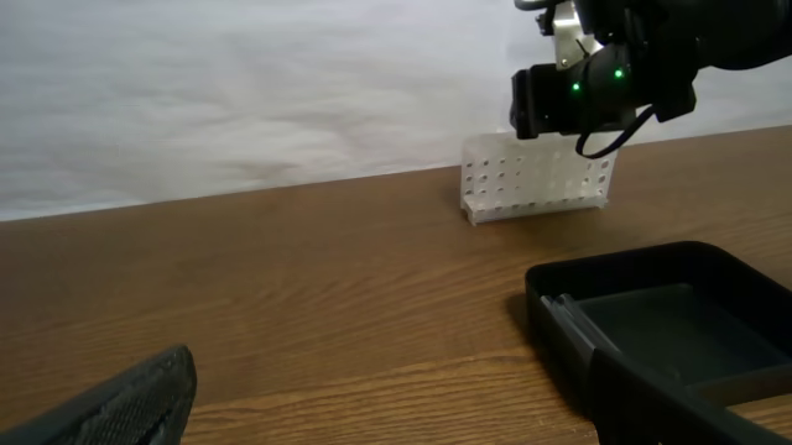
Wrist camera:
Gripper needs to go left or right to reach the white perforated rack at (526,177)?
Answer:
Right.
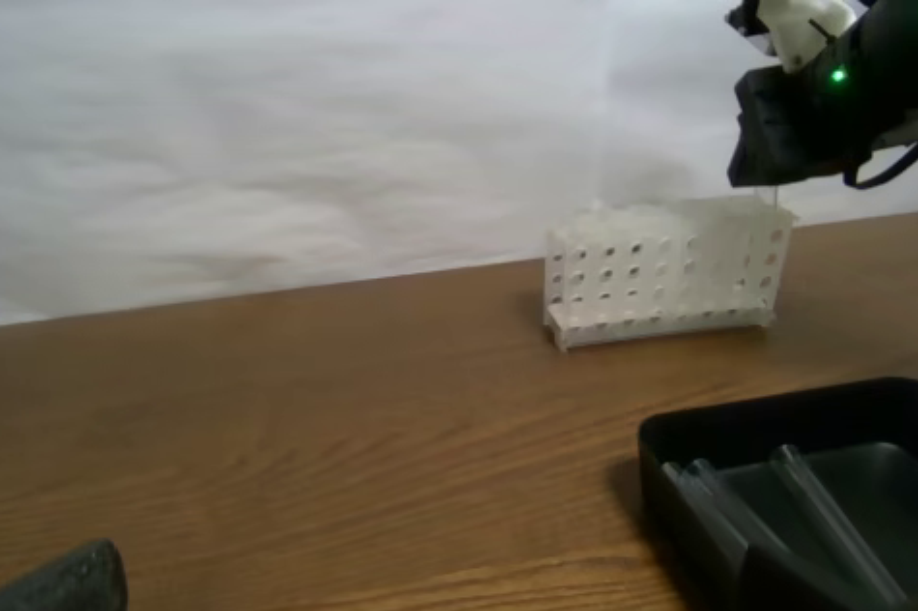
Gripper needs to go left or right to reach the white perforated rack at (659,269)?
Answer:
Right.
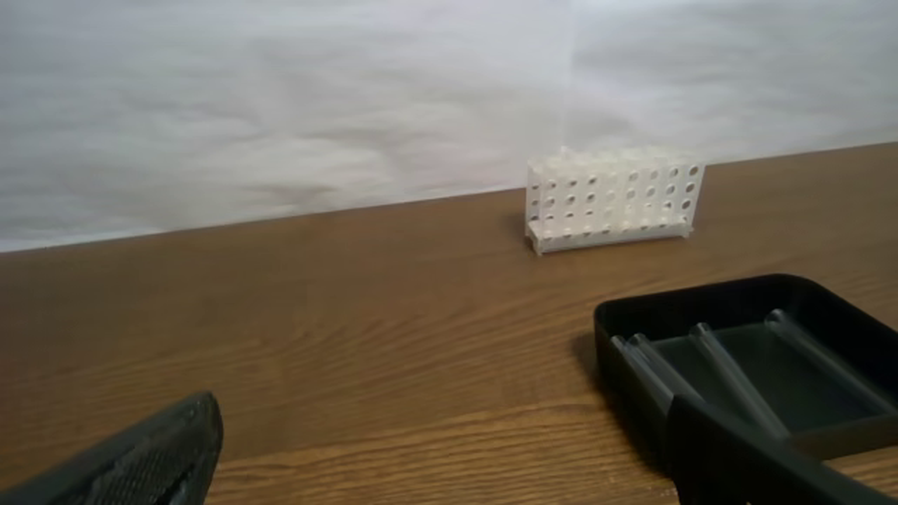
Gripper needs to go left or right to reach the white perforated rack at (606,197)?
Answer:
Right.
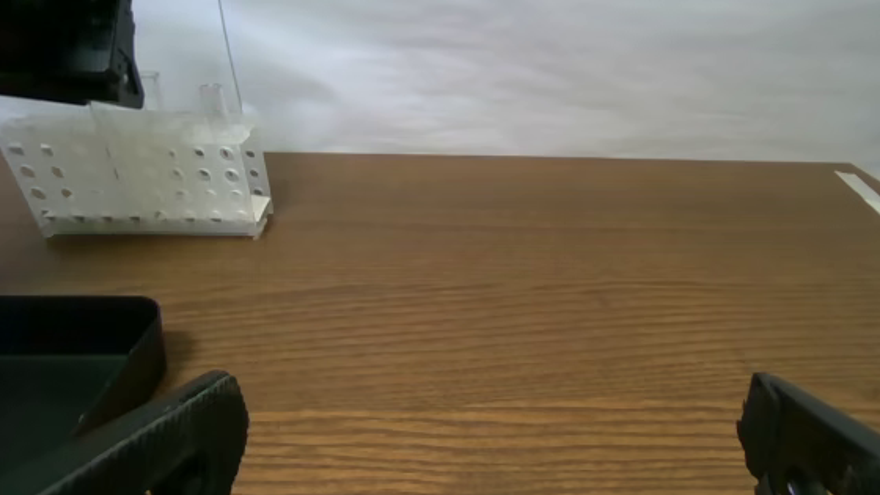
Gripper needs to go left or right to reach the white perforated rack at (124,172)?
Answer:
Left.
